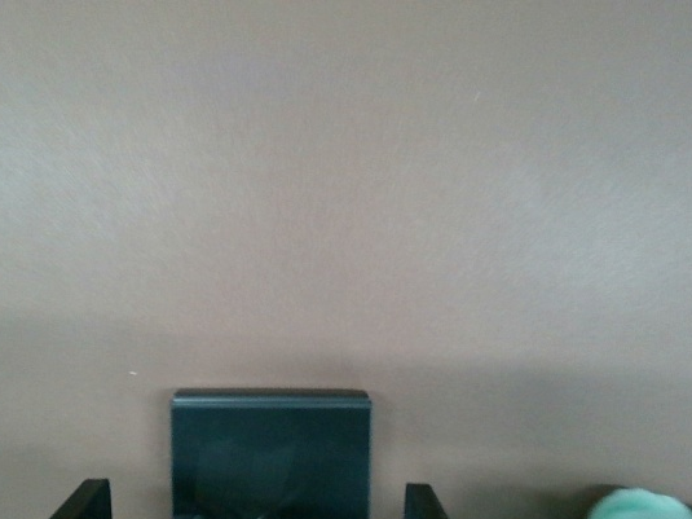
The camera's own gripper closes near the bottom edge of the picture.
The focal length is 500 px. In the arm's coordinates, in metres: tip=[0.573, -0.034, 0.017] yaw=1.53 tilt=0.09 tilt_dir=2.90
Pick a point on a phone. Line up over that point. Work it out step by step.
Phone: pixel (269, 502)
Where the gripper would land: (264, 472)
Error right in the picture ≈ 0.001 m
Error up in the picture ≈ -0.011 m
Picture right, in the arm's axes = (cos(yaw), sin(yaw)) = (cos(1.53), sin(1.53)) = (0.041, 0.999)
Picture up, in the arm's axes = (-sin(yaw), cos(yaw)) = (-0.999, 0.041)
Move = error right * picture right + error up * picture up = 0.001 * (0.041, 0.999) + (-0.011) * (-0.999, 0.041) = (0.011, 0.001) m
New position = tip + move = (0.573, -0.034) + (0.011, 0.001) = (0.584, -0.033) m
Distance to move = sqrt(0.011^2 + 0.001^2) = 0.011 m
Lined up to begin with (within 0.02 m)? 0.011 < 0.02, so yes
